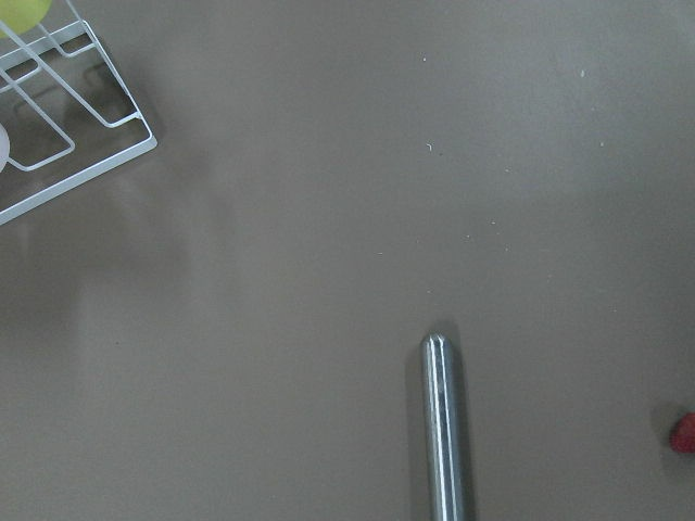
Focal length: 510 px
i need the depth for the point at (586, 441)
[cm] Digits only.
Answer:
38.2
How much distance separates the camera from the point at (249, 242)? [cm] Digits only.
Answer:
40.0
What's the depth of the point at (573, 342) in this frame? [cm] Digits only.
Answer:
39.9
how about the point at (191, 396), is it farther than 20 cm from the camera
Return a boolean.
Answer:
True
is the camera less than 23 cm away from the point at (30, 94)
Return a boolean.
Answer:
False
